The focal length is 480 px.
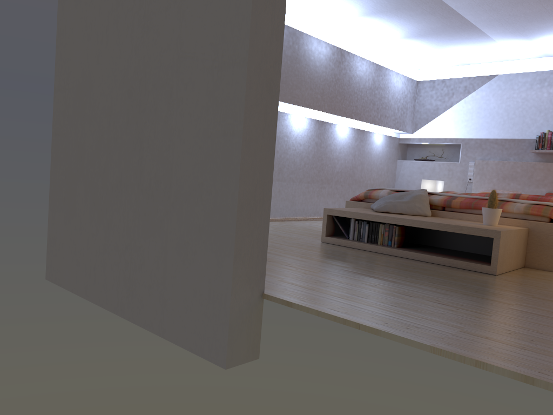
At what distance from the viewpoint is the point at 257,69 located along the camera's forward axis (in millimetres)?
2116

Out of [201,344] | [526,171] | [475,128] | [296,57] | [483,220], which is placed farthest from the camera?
[475,128]

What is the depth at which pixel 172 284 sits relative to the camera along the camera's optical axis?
2.44 m

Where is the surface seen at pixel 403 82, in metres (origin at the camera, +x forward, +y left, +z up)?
(7.24, -1.92, 1.89)

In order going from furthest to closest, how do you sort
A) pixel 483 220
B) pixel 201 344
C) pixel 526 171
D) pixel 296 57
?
pixel 526 171 > pixel 296 57 > pixel 483 220 > pixel 201 344

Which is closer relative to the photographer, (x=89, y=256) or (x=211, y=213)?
(x=211, y=213)

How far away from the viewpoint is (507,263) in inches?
134

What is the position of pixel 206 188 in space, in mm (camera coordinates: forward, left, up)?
(2255, 329, 90)

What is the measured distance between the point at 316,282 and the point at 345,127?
4393mm

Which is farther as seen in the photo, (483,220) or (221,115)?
(483,220)

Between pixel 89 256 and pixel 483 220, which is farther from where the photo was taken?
pixel 483 220

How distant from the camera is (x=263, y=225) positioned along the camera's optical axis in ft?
7.36

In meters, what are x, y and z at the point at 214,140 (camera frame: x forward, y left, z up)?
(2.22, 0.29, 0.31)

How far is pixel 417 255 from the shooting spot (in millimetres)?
3625

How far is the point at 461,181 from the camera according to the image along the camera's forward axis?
7085 millimetres

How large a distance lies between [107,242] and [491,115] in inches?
230

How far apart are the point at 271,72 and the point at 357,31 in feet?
13.5

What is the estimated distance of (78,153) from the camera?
315 cm

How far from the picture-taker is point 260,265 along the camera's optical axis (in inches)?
88.9

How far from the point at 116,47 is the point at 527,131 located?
5.68m

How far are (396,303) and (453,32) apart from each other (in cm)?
444

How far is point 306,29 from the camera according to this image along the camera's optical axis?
5.50 meters

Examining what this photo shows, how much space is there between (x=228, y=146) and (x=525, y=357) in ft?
4.68
